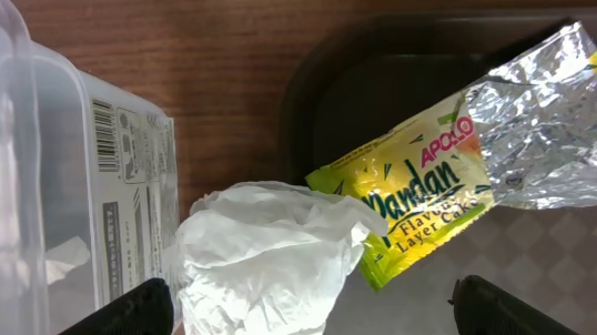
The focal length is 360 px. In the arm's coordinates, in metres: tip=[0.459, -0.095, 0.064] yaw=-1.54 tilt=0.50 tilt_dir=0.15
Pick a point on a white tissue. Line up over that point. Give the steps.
White tissue: pixel (271, 235)
Where the gripper would land: (310, 277)
Gap right in the image ≈ -0.013 m
Gap up in the image ≈ 0.012 m
Image right, in the arm's axes = (cos(yaw), sin(yaw)) = (cos(-1.54), sin(-1.54)) = (0.031, -1.000)
Image up, in the arm's axes = (-sin(yaw), cos(yaw)) = (1.000, 0.031)
Move = gap right * image right + gap up * image up = -0.013 * (0.031, -1.000) + 0.012 * (1.000, 0.031) = (0.012, 0.013) m
Goal = tip + move = (0.459, -0.095) + (0.012, 0.013) = (0.471, -0.082) m
Distance to move = sqrt(0.012^2 + 0.013^2) = 0.018 m
Lined up already (within 0.02 m)? 0.018 < 0.02, so yes
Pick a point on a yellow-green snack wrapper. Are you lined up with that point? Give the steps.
Yellow-green snack wrapper: pixel (414, 173)
Where the gripper would land: (310, 277)
Gap right in the image ≈ 0.039 m
Gap up in the image ≈ 0.034 m
Image right, in the arm's axes = (cos(yaw), sin(yaw)) = (cos(-1.54), sin(-1.54)) = (0.031, -1.000)
Image up, in the arm's axes = (-sin(yaw), cos(yaw)) = (1.000, 0.031)
Move = gap right * image right + gap up * image up = 0.039 * (0.031, -1.000) + 0.034 * (1.000, 0.031) = (0.035, -0.038) m
Goal = tip + move = (0.459, -0.095) + (0.035, -0.038) = (0.494, -0.133) m
Distance to move = sqrt(0.035^2 + (-0.038)^2) = 0.052 m
Lined up (within 0.02 m)? 0.052 >= 0.02, so no
